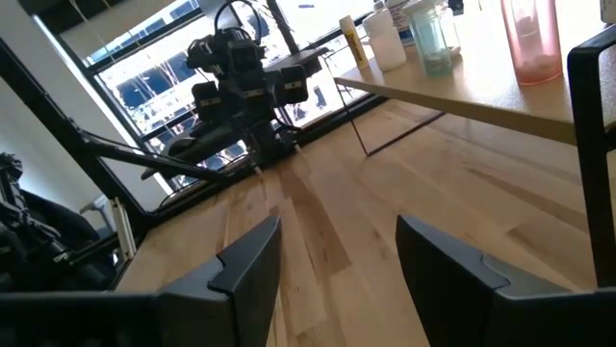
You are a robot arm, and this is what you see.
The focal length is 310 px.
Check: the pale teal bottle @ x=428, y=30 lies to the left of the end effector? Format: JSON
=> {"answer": false}
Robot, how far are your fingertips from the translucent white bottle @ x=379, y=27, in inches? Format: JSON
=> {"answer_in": 11.6}
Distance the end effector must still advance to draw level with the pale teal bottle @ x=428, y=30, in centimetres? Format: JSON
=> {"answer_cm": 17.9}
